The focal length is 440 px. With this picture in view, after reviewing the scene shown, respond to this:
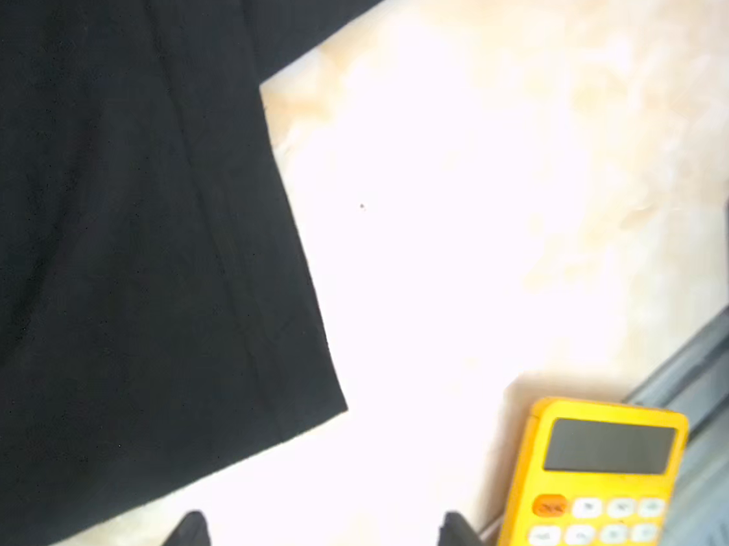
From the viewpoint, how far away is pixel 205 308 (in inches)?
5.15

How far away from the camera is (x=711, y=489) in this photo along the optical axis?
24.7 cm

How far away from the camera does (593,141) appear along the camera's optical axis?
0.621 feet

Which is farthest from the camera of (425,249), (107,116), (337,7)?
(425,249)

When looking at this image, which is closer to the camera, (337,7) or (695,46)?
(337,7)

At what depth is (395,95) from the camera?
0.494ft

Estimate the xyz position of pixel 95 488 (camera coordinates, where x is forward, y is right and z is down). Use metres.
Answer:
(0.123, -0.082, 0.062)

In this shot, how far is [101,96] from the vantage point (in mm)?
113

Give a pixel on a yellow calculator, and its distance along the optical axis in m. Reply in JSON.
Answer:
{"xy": [590, 508], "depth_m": 0.189}

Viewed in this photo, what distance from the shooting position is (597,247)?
197mm

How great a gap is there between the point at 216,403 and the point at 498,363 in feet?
0.367

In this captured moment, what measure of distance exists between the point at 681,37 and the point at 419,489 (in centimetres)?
20.8

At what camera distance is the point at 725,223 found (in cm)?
22.9

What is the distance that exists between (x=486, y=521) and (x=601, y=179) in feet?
0.472

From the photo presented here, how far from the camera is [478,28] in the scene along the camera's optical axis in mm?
161

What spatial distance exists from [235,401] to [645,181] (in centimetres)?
19.2

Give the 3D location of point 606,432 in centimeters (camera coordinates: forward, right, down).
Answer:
(19.0, 9.9, 6.3)

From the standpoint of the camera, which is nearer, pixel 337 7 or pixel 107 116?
pixel 107 116
